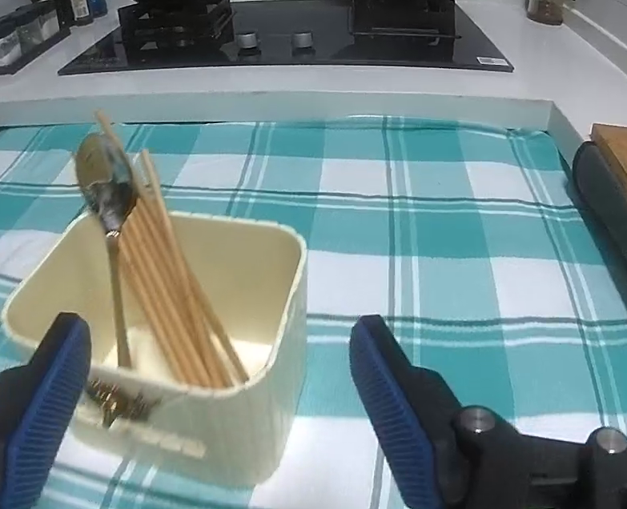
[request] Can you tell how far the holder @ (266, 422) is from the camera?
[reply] About 25.4 centimetres
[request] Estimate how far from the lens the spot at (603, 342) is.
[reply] About 37.1 centimetres
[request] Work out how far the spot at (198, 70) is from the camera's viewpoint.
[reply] About 68.3 centimetres
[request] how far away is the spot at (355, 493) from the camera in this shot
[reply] About 29.2 centimetres
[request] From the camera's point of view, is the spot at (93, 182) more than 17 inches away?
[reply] No
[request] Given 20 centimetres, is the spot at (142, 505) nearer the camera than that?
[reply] No
